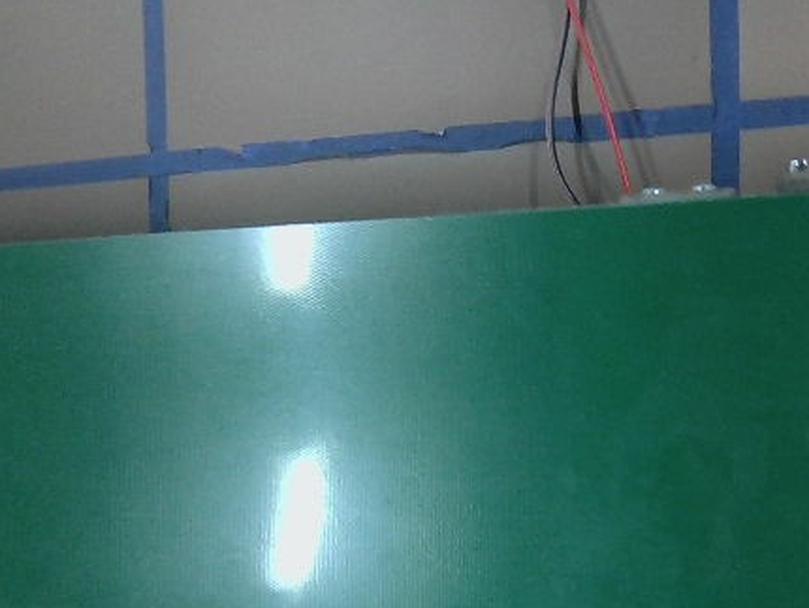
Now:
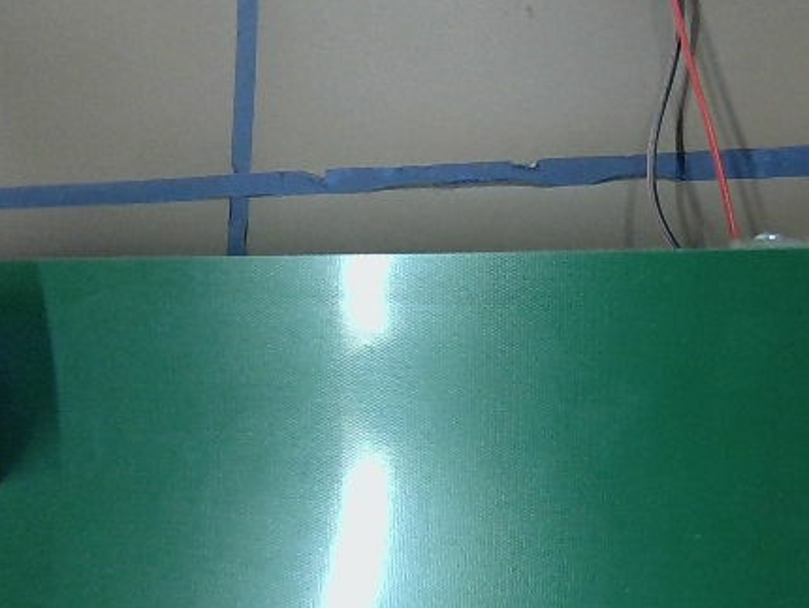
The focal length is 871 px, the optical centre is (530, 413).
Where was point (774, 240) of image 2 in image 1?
[658, 194]
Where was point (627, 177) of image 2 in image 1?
[529, 141]
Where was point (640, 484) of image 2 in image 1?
[552, 423]
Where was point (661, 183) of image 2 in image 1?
[560, 145]
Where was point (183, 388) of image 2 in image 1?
[118, 364]
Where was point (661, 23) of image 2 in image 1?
out of view
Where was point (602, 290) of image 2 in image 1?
[508, 249]
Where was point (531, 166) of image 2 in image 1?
[439, 134]
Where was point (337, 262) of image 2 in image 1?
[259, 235]
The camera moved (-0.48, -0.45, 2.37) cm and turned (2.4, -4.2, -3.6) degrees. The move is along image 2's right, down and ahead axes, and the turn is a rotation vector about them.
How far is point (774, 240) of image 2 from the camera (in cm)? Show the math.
In image 1: (658, 194)
Lens distortion: small
Corrected for the turn = (658, 194) rotated by (-2.4, 4.2, 3.6) degrees = (735, 240)
Shift in x = 735 − 774 = -39 px
Pixels from centre = 735 − 530 = 205 px
Depth = (focal length × move right − pixels from centre × move ahead) / shift = (871 × (-0.48) − 205 × 2.37) / (-39) = (-418.08 − 485.85) / (-39) = -903.93 / (-39) = 23.2 cm
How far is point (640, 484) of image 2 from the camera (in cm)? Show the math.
In image 1: (552, 423)
Lens distortion: small
Corrected for the turn = (552, 423) rotated by (-2.4, 4.2, 3.6) degrees = (614, 463)
Shift in x = 614 − 640 = -26 px
Pixels from centre = 614 − 530 = 84 px
Depth = (focal length × move right − pixels from centre × move ahead) / shift = (871 × (-0.48) − 84 × 2.37) / (-26) = (-418.08 − 199.08) / (-26) = -617.16 / (-26) = 23.7 cm
